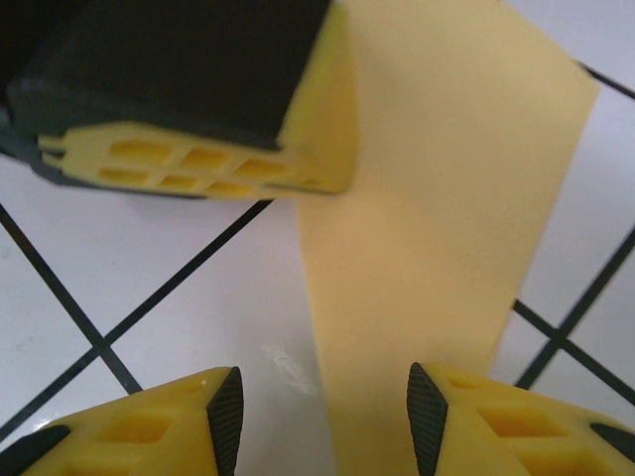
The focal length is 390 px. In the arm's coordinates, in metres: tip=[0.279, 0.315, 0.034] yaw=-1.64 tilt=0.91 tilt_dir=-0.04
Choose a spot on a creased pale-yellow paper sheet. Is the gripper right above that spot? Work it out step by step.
Creased pale-yellow paper sheet: at (474, 108)
Going straight down, the gripper lands at: (328, 395)
Gap right in the picture ≈ 0.058 m
Gap up in the picture ≈ 0.099 m
Picture right, in the arm's axes = (cos(yaw), sin(yaw)) = (cos(-1.64), sin(-1.64)) = (-0.069, -0.998)
Picture up, in the arm's axes = (-sin(yaw), cos(yaw)) = (0.998, -0.069)
Move = gap right × picture right + gap up × picture up = 0.058 × (-0.069, -0.998) + 0.099 × (0.998, -0.069) = (0.095, -0.065) m
Target = tip + move = (0.279, 0.315) + (0.095, -0.065) = (0.374, 0.250) m
Length of the move = √(0.095² + (-0.065)²) = 0.115 m
Lined up (within 0.02 m)? 0.115 ≥ 0.02, so no
